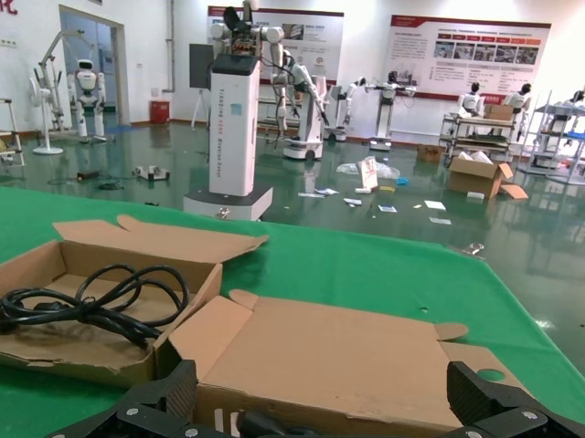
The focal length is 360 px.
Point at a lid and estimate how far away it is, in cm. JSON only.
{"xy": [155, 239], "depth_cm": 61.3}
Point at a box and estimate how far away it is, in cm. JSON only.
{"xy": [74, 349], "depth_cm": 38.1}
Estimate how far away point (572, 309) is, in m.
2.116
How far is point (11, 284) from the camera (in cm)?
43.8
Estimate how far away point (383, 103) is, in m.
6.574
